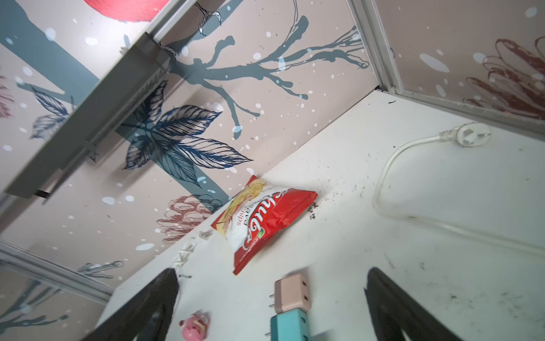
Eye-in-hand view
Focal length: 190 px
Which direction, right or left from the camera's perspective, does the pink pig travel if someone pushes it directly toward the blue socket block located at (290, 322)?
Right
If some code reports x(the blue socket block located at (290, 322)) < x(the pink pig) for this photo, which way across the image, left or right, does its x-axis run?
Left
